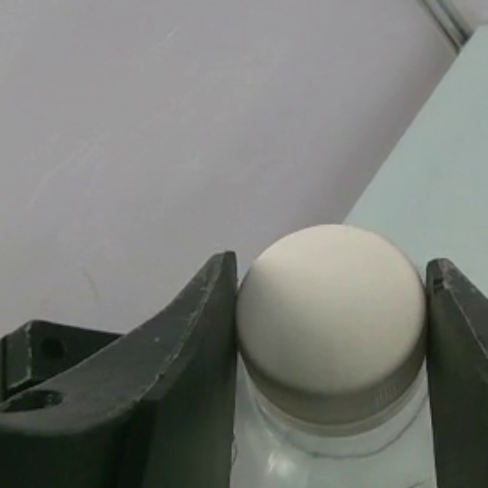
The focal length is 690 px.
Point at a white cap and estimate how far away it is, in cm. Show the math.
Position in the image: (331, 299)
Edges: (331, 225), (331, 428)
Apparent span = 428 - 225 = 203 px
Real span ≈ 4.1 cm
Distance = focal length · real span / apparent span = 690 · 4.1 / 203 = 13.9 cm
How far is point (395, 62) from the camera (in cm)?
104.6
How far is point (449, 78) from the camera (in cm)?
101.7
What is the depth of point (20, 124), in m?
0.76
